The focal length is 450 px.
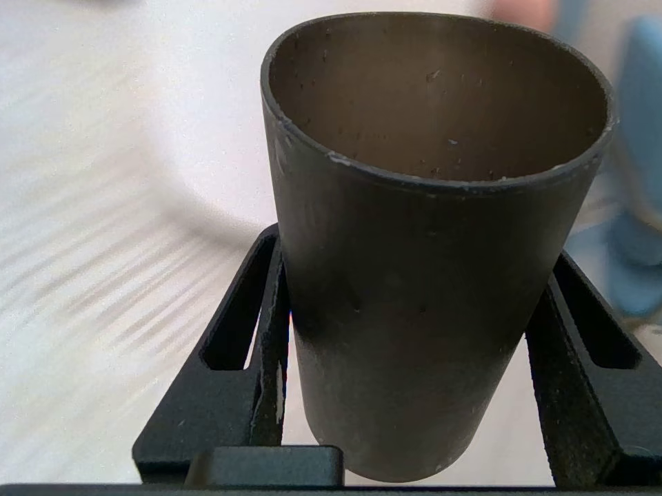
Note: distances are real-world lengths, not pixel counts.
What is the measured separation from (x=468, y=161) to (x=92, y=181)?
348 mm

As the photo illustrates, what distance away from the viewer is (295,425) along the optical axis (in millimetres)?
241

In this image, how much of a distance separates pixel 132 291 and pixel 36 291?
61 millimetres

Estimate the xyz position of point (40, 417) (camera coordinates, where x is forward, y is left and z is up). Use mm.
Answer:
(239, 148, -87)

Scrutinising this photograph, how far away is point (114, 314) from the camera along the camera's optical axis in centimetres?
29.3

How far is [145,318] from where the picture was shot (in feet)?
0.96

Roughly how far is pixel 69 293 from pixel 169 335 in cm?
8.0

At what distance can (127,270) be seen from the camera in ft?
1.06

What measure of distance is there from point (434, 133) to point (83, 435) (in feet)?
0.74

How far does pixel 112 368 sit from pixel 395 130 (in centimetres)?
22.1

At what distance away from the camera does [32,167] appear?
1.257ft

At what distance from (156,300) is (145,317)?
1.4 centimetres

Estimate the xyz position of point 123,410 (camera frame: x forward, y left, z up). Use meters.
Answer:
(0.243, 0.108, -0.086)

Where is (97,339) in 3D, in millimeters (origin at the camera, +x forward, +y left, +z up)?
(278, 138, -55)

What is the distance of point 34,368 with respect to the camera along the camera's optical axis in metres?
0.26

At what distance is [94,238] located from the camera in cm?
34.9

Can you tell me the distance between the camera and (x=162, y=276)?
320 millimetres

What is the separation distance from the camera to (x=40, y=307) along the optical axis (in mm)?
296
